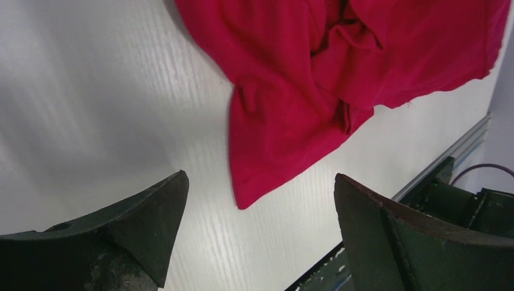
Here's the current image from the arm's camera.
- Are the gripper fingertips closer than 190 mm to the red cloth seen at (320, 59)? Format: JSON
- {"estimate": true}
